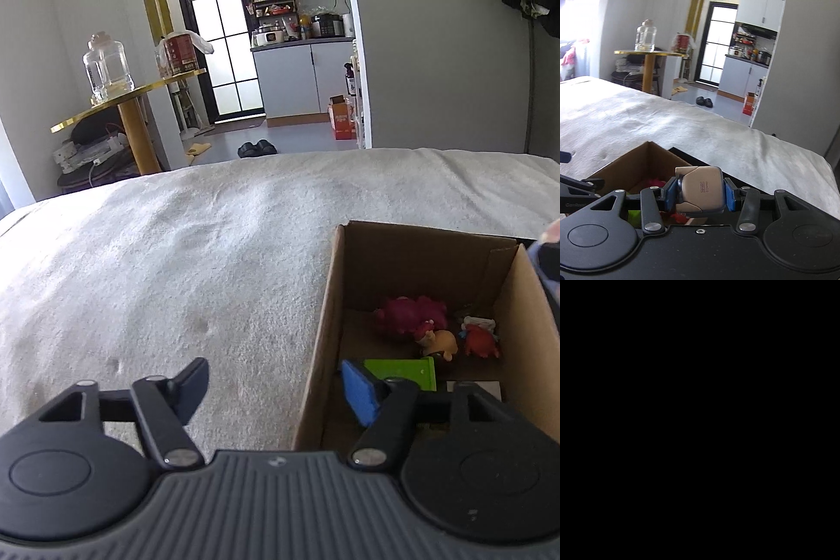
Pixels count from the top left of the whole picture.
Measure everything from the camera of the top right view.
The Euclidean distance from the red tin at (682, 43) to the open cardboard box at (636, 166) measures 981 millimeters.
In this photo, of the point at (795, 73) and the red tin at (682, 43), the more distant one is the point at (795, 73).
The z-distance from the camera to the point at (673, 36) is 1547 millimeters.
